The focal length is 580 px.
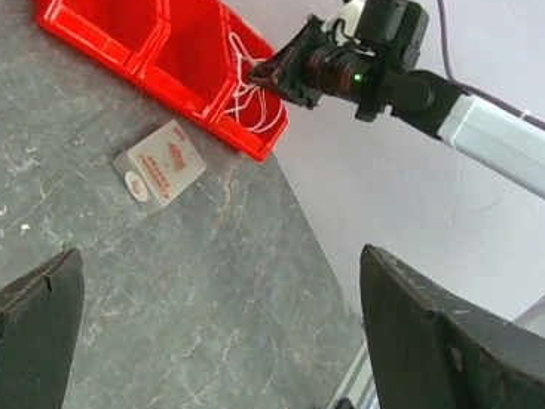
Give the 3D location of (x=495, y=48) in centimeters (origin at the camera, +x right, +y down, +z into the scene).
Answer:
(30.1, -21.2, 80.6)

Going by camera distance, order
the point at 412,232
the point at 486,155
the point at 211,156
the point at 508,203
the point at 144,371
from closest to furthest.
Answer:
the point at 144,371 < the point at 486,155 < the point at 211,156 < the point at 508,203 < the point at 412,232

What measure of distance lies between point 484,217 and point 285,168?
30.3cm

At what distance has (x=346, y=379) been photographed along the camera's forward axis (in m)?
0.82

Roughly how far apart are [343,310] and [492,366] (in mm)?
840

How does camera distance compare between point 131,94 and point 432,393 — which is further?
point 131,94

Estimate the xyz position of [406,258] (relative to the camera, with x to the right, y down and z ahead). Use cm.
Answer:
(20.5, 8.2, 92.3)

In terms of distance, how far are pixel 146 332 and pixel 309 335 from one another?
0.991 feet

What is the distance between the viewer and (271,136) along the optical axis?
0.80m

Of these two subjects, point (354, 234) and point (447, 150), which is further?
point (354, 234)

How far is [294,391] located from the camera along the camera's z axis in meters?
0.71

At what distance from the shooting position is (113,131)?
23.83 inches

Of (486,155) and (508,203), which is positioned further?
(508,203)

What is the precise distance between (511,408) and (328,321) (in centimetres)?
78.6

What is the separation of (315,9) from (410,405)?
840mm

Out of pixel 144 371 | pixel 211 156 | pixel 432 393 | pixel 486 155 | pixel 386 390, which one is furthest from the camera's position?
pixel 211 156

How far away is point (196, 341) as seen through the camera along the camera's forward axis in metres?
0.59

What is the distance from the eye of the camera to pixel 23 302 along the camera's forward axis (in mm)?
102

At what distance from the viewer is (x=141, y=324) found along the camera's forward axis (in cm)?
53.5

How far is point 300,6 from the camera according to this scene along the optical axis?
88.9 centimetres

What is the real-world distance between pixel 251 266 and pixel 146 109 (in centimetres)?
23.2

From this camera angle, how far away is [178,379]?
55.1cm

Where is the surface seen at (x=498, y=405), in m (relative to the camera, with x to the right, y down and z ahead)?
(0.028, 0.025, 0.076)
